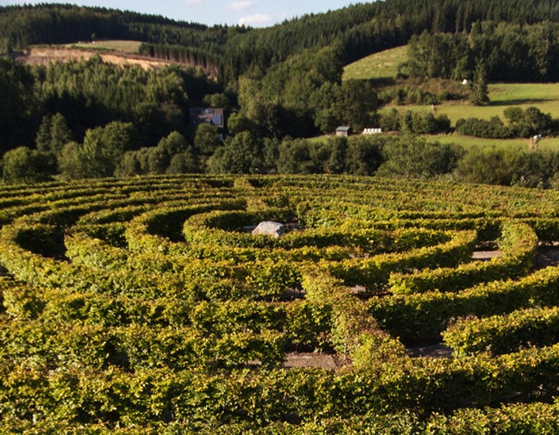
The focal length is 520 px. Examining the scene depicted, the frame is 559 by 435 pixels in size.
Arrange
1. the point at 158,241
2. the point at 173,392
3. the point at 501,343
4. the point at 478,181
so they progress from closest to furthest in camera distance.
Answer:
the point at 173,392 < the point at 501,343 < the point at 158,241 < the point at 478,181

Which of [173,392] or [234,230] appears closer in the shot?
[173,392]

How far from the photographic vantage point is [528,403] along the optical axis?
12.9m

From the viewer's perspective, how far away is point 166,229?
28852mm

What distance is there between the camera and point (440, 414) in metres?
11.0

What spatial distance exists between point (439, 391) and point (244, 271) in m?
9.31

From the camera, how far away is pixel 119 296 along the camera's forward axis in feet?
57.7

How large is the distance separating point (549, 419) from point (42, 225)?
24.2 m

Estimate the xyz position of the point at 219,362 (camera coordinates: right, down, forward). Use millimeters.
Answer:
(-1670, 4058, 14302)

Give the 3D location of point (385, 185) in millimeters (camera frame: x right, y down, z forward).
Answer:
(8519, -2572, 41559)

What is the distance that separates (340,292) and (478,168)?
5285cm

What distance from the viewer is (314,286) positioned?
60.0 feet

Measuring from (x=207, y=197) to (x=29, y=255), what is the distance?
46.2ft

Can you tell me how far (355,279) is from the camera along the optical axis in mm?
19810

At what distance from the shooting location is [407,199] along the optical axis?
33451mm

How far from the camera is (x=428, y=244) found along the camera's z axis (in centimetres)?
2445

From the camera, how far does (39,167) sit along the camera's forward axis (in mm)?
70348

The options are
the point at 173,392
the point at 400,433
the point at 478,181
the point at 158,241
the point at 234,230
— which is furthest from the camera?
the point at 478,181

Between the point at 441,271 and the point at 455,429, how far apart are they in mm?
9669

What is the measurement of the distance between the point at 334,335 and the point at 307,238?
878cm

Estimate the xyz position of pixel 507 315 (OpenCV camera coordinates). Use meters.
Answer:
(6.96, 2.98, 15.36)

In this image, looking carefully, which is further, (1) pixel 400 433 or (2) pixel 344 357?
(2) pixel 344 357

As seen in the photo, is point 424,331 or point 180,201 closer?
point 424,331
